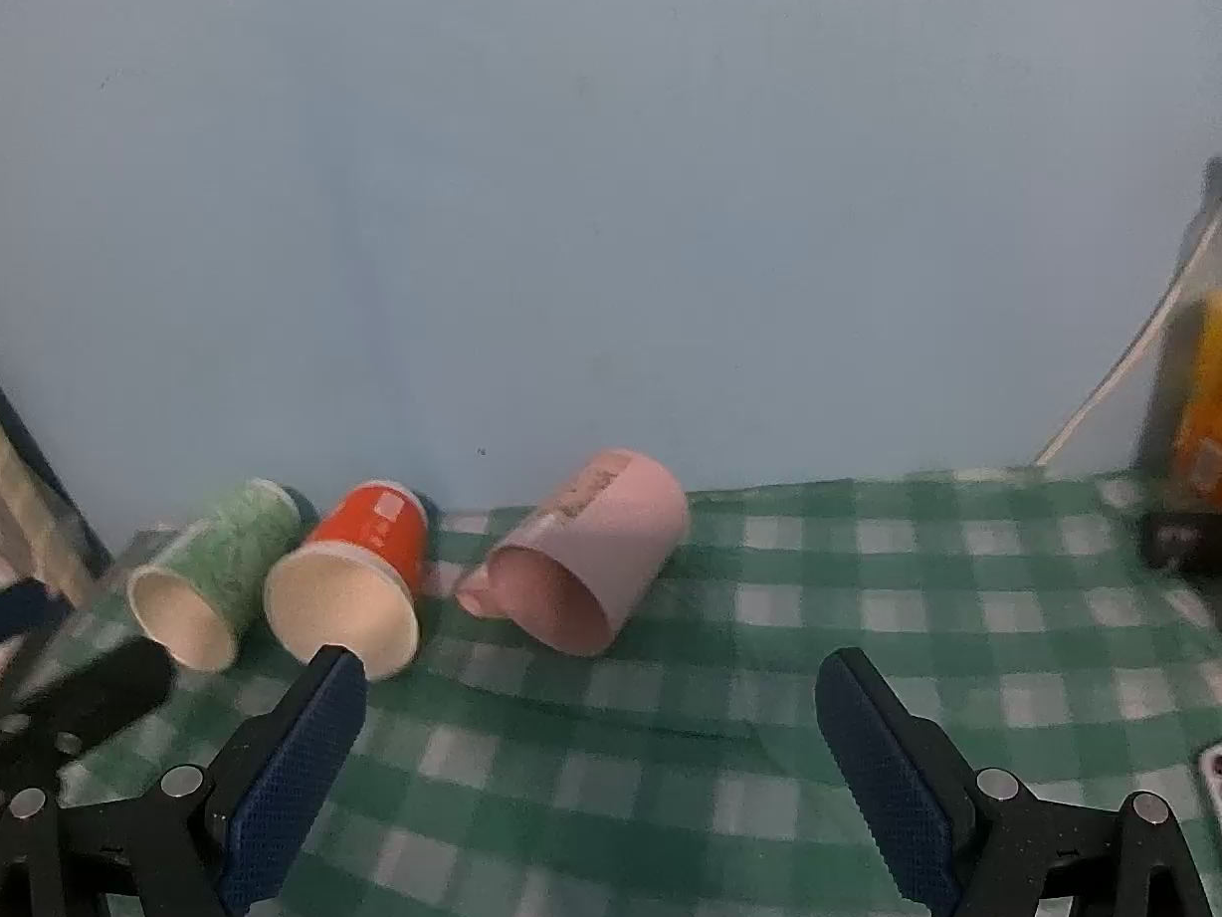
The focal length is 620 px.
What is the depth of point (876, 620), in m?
0.291
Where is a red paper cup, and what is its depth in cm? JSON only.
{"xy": [348, 584], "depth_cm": 34.1}
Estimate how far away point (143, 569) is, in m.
0.300
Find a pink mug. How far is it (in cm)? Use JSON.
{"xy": [558, 553], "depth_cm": 27.5}
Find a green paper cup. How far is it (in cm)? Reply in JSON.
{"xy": [171, 602], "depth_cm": 34.3}
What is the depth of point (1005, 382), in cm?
31.4
